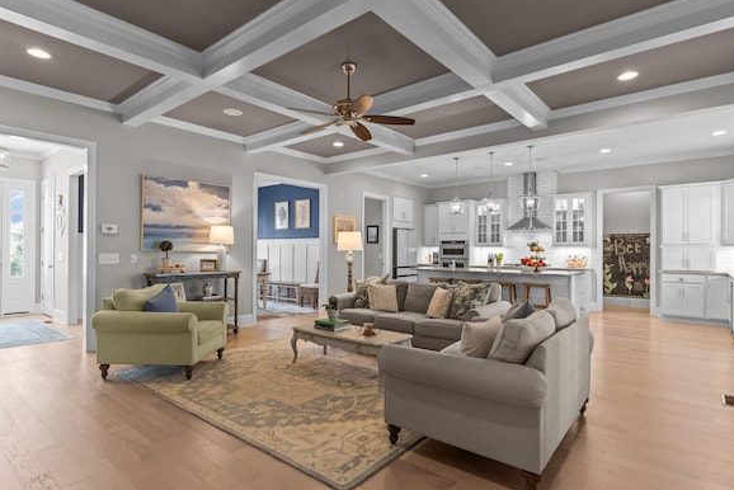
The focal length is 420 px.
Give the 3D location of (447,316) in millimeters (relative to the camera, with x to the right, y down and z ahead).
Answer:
(924, 827, 4816)

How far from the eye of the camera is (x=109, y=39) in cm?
327

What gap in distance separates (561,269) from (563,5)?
6311mm

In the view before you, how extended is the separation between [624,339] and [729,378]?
1.73 m

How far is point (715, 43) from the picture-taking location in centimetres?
354

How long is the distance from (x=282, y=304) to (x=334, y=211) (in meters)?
2.50

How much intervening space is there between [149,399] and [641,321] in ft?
24.7

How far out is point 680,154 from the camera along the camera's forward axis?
24.7 feet

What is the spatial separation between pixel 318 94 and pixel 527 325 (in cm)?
361

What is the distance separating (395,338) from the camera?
3.91 meters

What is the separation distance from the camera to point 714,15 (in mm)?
2922

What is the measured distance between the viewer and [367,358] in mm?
4652

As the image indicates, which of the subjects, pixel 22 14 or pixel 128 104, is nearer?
pixel 22 14

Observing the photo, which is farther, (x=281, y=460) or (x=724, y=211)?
(x=724, y=211)

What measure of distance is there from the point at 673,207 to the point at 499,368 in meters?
7.27

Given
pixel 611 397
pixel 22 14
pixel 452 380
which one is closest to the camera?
pixel 452 380

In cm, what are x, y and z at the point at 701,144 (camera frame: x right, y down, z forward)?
(540, -162, 686)

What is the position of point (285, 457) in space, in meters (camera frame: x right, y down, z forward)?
(-0.48, 1.25, 2.44)

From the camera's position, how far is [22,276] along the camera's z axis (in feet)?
24.6

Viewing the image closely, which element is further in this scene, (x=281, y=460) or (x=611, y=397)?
(x=611, y=397)

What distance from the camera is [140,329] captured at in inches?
149

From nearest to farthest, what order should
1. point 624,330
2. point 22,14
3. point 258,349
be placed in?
point 22,14 → point 258,349 → point 624,330

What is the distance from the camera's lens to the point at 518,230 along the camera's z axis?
921cm
